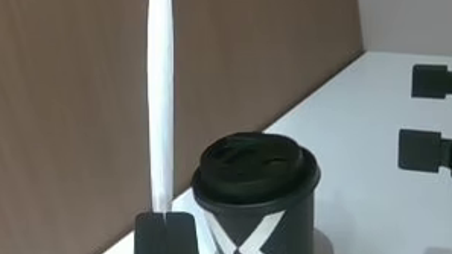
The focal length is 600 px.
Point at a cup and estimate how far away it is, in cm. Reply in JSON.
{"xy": [256, 180], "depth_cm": 39.7}
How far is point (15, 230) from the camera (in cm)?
48.2
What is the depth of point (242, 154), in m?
0.428
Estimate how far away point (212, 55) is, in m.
0.627
